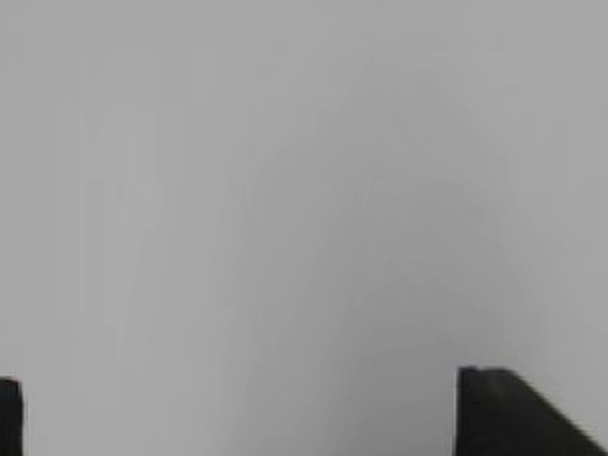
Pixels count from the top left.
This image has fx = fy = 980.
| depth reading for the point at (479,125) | 36 cm |
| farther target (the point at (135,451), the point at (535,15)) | the point at (535,15) |
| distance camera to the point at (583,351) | 32 cm |
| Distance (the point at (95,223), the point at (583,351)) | 17 cm |
